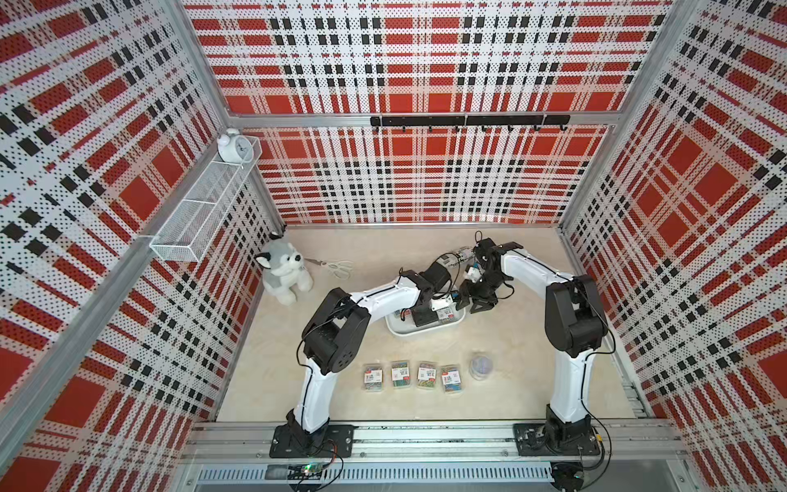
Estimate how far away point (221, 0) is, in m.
0.712
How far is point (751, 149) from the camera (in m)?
0.591
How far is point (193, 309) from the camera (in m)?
0.784
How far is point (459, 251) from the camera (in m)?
1.111
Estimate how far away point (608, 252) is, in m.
1.025
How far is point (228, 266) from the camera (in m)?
0.935
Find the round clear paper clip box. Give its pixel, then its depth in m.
(481, 364), 0.846 m
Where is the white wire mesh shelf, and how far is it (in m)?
(187, 233), 0.698 m
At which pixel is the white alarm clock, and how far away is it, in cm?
(233, 147), 81.0 cm
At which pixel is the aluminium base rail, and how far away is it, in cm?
(442, 439), 76.1 cm
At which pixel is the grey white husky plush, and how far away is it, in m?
(286, 276), 0.936 m
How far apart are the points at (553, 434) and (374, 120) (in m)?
0.933
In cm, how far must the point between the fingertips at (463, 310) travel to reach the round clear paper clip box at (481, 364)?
16.7
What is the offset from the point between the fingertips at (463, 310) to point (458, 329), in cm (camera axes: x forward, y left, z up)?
0.9, 1.4, -6.2
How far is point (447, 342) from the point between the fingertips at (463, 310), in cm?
10.9
